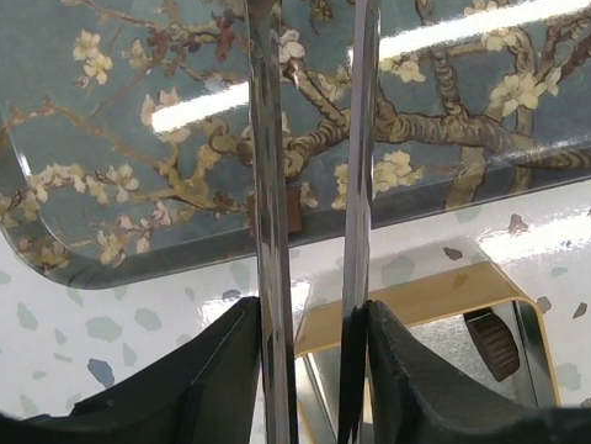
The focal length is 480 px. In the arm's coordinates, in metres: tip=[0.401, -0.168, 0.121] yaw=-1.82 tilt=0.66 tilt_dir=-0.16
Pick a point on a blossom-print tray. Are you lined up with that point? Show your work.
Blossom-print tray: pixel (91, 54)
Where the gripper would land, going straight down: (334, 238)
Error right in the picture ≈ -0.117 m
Error up in the picture ≈ 0.091 m
Picture right, in the arm's axes = (cos(yaw), sin(yaw)) = (cos(-1.82), sin(-1.82)) = (-0.247, -0.969)
Picture up, in the arm's axes = (-sin(yaw), cos(yaw)) = (0.969, -0.247)
Move = error right * picture right + error up * picture up = -0.117 * (-0.247, -0.969) + 0.091 * (0.969, -0.247) = (0.117, 0.091) m
Goal = tip + move = (0.401, -0.168) + (0.117, 0.091) = (0.518, -0.077) m
Distance to move = sqrt(0.117^2 + 0.091^2) = 0.148 m
Lined up (within 0.02 m)? 0.148 >= 0.02, so no
